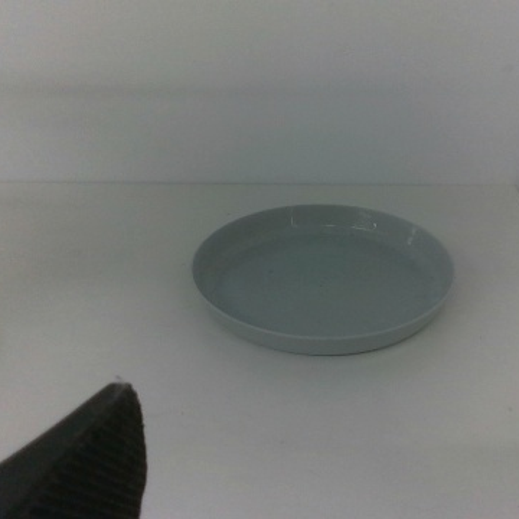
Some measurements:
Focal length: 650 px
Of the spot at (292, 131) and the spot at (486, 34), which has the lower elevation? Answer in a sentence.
Of the spot at (292, 131) and the spot at (486, 34), the spot at (292, 131) is lower.
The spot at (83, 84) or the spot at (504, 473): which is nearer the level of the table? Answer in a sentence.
Of the spot at (83, 84) and the spot at (504, 473), the spot at (504, 473) is lower.
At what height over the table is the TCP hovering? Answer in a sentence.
The fingertips are 6.7 inches off the table.
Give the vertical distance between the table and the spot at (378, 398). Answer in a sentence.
The spot at (378, 398) is 0.0 inches above the table.
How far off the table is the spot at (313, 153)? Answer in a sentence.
Relative to the table, the height of the spot at (313, 153) is 1.1 inches.
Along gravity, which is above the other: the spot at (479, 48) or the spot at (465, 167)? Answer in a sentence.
The one that's higher is the spot at (479, 48).
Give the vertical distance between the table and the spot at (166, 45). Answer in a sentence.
Relative to the table, the height of the spot at (166, 45) is 5.0 inches.
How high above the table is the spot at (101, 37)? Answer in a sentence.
Relative to the table, the height of the spot at (101, 37) is 5.1 inches.
